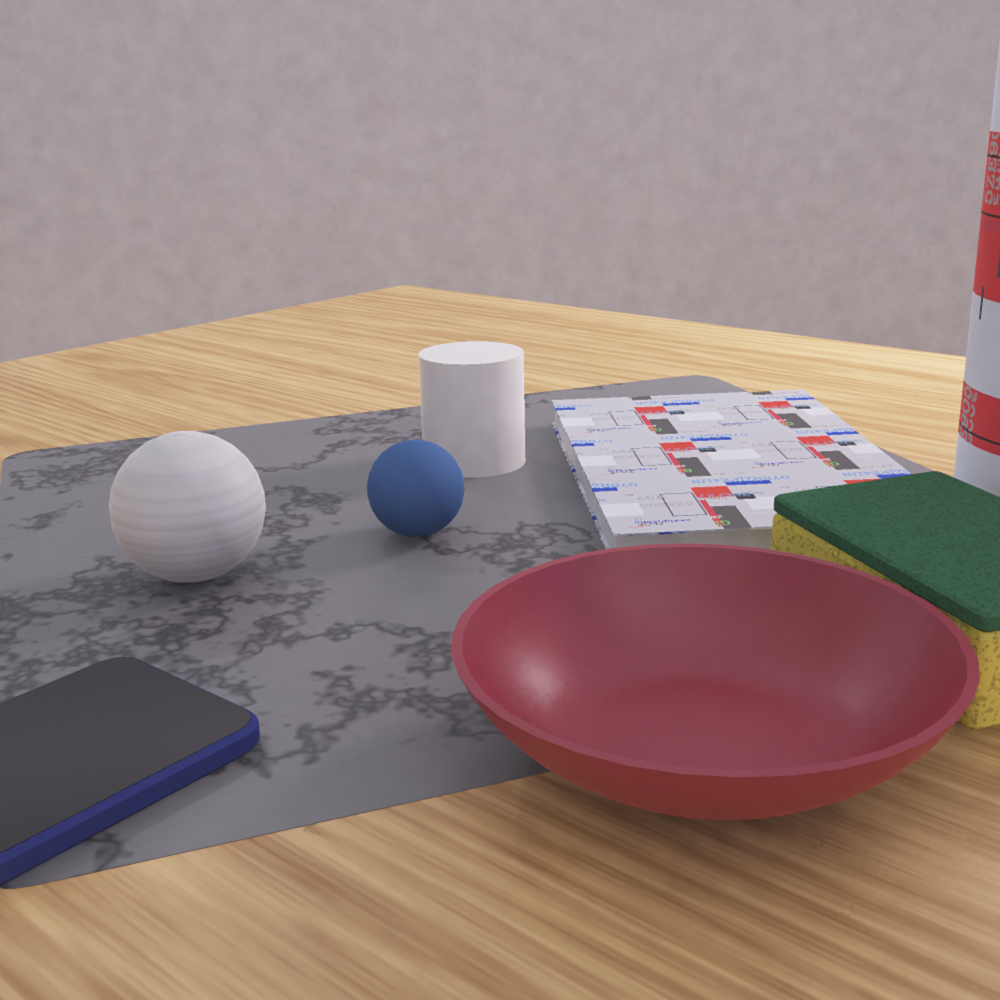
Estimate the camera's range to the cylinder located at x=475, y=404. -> The distance from the camera to the cylinder located at x=475, y=404 is 1.8 feet.
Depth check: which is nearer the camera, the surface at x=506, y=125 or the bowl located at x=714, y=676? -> Between the bowl located at x=714, y=676 and the surface at x=506, y=125, the nearer to the camera turns out to be the bowl located at x=714, y=676.
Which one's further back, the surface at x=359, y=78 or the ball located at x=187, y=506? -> Out of the surface at x=359, y=78 and the ball located at x=187, y=506, the one further from the camera is the surface at x=359, y=78.
